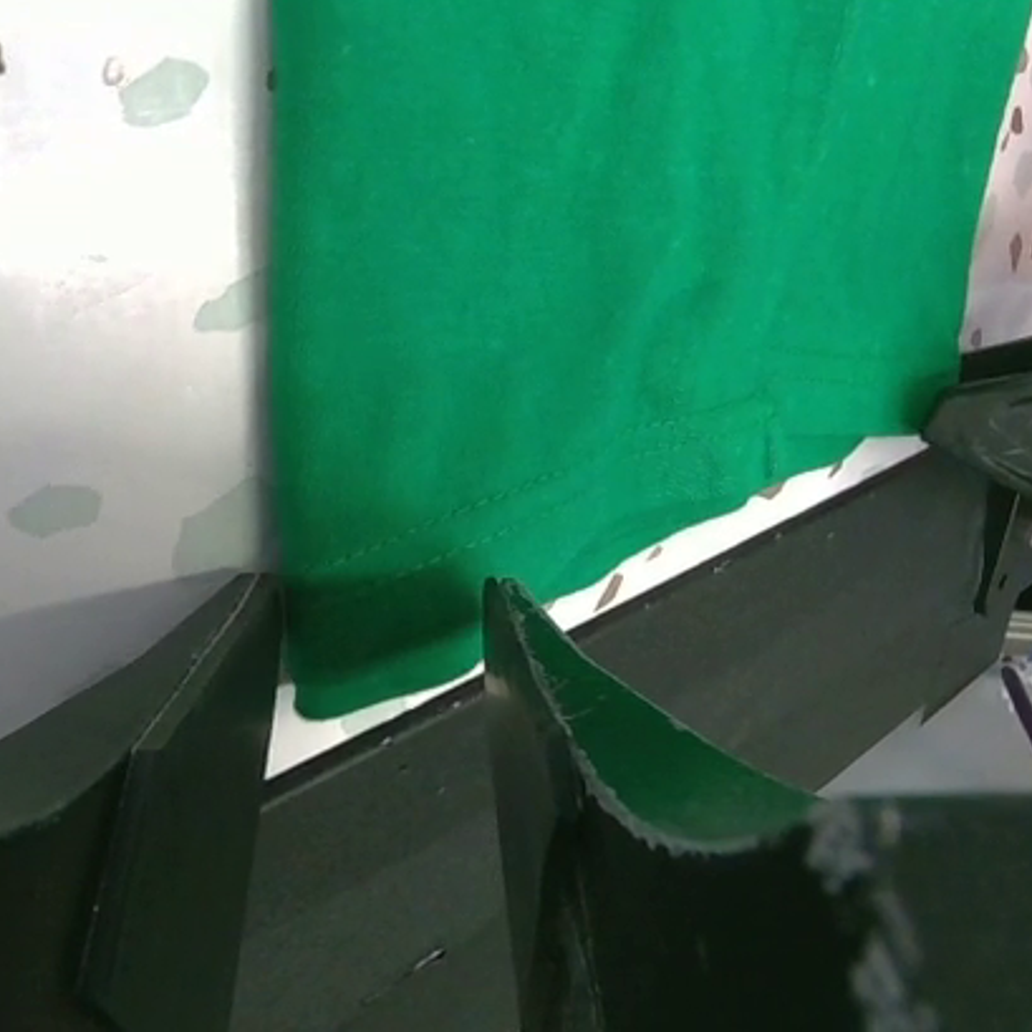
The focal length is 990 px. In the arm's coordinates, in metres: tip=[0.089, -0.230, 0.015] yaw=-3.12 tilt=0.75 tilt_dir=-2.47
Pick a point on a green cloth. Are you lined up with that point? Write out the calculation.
Green cloth: at (642, 97)
Where the gripper would land if lowered vertically: (355, 580)
Error right in the picture ~ 0.060 m
Error up in the picture ~ 0.068 m
Picture right, in the arm's axes = (cos(yaw), sin(yaw)) = (cos(-3.12), sin(-3.12)) = (-1.000, -0.022)
Picture up, in the arm's axes = (-sin(yaw), cos(yaw)) = (0.022, -1.000)
Move = error right * picture right + error up * picture up = 0.060 * (-1.000, -0.022) + 0.068 * (0.022, -1.000) = (-0.059, -0.069) m
Goal = tip + move = (0.089, -0.230) + (-0.059, -0.069) = (0.030, -0.299) m
Distance to move = sqrt((-0.059)**2 + (-0.069)**2) = 0.091 m
Lined up (within 0.02 m)? 0.091 >= 0.02, so no
